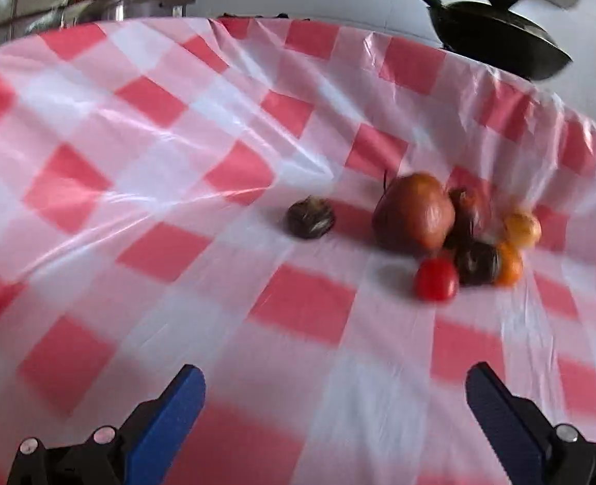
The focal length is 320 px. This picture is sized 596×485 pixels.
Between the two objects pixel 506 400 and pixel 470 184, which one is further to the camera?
pixel 470 184

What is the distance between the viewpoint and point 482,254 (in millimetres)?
208

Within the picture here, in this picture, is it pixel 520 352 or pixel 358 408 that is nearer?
pixel 358 408

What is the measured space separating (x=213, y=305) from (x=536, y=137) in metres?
0.330

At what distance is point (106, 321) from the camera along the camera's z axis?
0.164 m

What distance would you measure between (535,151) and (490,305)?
0.178 metres

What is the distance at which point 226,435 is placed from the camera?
0.123m

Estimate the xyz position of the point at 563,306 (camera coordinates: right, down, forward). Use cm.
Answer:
(25.2, 5.5, 22.1)

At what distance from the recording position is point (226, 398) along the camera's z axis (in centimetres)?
13.9

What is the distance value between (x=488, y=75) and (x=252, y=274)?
0.284m

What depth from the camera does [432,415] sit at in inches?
5.40

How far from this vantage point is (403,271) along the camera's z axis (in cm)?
23.2

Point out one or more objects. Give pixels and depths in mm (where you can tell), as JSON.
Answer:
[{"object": "black frying pan", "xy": [492, 36], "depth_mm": 369}, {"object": "red-and-white checked tablecloth", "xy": [141, 155], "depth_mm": 222}, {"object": "yellow-orange fruit", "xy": [522, 228], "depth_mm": 268}, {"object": "large red-brown fruit", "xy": [414, 213], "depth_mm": 214}, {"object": "dark round fruit", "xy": [479, 263], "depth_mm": 207}, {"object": "metal pot", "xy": [147, 0]}]

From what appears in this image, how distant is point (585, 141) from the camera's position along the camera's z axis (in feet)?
0.716

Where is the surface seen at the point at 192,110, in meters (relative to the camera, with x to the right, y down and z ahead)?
(-0.095, -0.118, 0.255)

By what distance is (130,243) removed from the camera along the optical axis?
222mm

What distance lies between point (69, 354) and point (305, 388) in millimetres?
138

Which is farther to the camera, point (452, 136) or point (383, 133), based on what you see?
point (383, 133)
